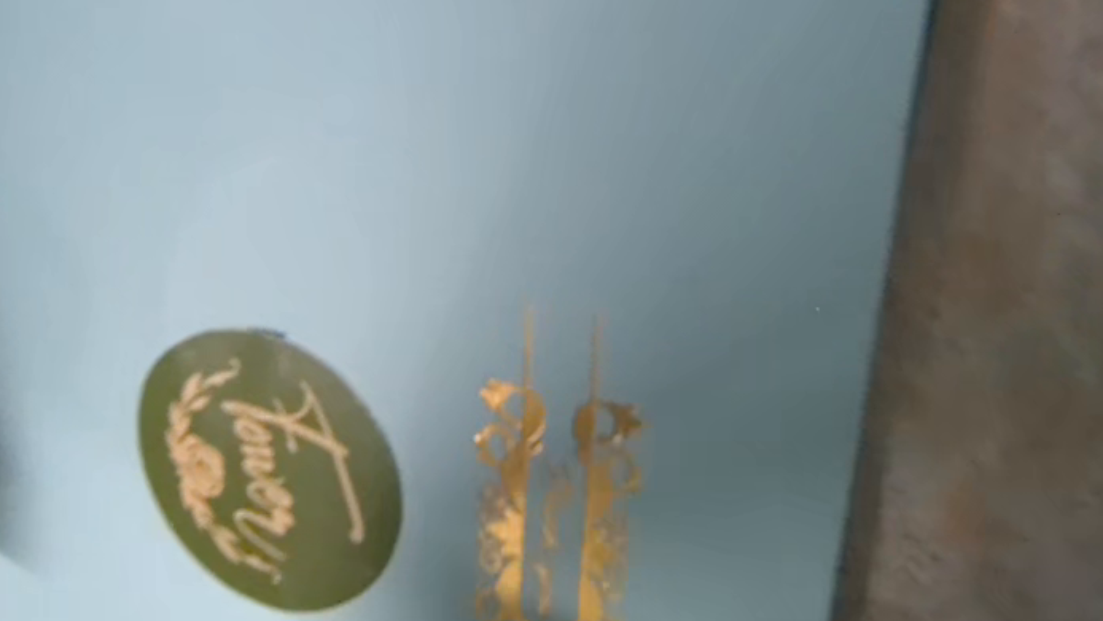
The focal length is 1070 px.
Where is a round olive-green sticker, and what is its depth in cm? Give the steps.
Pixel: (258, 440)
Opposite edges: (184, 341), (353, 596)
Size in the image = √((353 - 184)² + (596 - 341)²) = 306 px
Real size ≈ 3.2 cm
Distance = focal length × real size / size in the image = 1070 × 3.2 / 306 = 11.2 cm
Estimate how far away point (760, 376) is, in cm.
9.4
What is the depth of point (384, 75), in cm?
9.6
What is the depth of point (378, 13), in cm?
9.4
